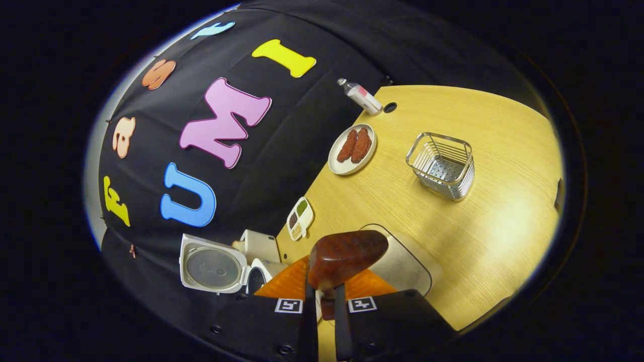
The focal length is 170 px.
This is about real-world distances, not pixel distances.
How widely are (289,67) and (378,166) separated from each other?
1.990 feet

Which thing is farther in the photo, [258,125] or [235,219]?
[235,219]

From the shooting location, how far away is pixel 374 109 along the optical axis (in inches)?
18.59

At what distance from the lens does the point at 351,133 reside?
54.7 cm

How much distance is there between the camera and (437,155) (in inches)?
10.39

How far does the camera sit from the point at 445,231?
0.21 m

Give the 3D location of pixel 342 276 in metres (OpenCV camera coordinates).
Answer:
(0.011, 0.060, 0.079)

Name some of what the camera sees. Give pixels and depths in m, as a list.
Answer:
- bottle (359, 96): 0.435 m

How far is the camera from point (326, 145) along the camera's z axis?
2.385ft

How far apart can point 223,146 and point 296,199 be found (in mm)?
442

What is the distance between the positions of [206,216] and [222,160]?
0.32 metres

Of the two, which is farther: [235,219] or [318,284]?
[235,219]

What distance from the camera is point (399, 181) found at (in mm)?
345

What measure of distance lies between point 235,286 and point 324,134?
0.80m

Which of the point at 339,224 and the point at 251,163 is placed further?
the point at 251,163

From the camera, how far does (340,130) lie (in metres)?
0.72

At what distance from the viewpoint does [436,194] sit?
0.844ft

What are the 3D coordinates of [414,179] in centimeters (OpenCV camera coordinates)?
(19.7, -1.4, 31.3)
